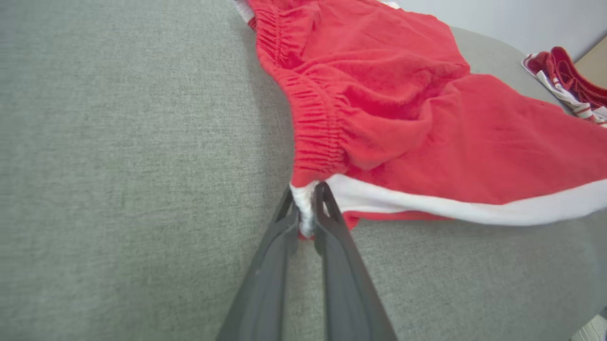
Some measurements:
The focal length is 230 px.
* **nearer item, the surface at (76, 155) vs the surface at (221, 51):** The surface at (76, 155)
* **nearer item, the surface at (303, 303) vs the surface at (287, 23):** The surface at (303, 303)
* **camera range to the surface at (167, 145):** 11.4 centimeters
* **the surface at (123, 186) depth from viewpoint:** 10.0 centimeters
